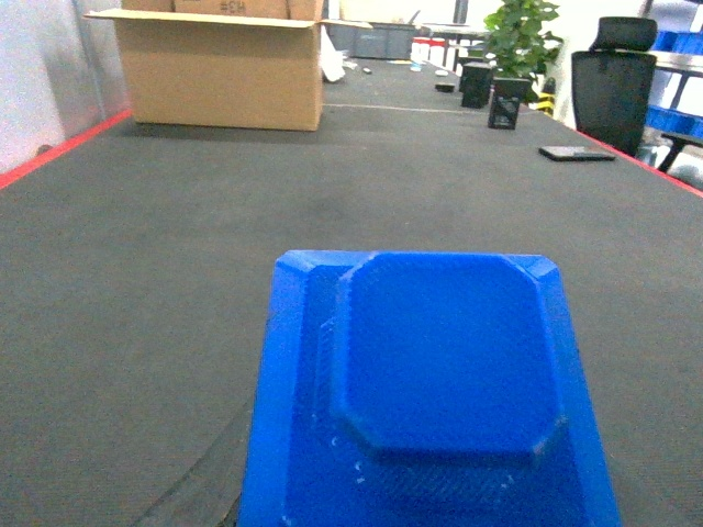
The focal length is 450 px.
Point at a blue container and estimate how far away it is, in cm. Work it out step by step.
Pixel: (477, 384)
Edge pixels: (258, 389), (586, 389)
Span in pixels = 586 − 258 = 328 px
True span ≈ 4.9 cm
Distance = focal length × true span / span in pixels = 450 × 4.9 / 328 = 6.7 cm
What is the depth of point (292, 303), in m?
0.070
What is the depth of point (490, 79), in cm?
150.2
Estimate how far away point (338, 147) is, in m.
1.029
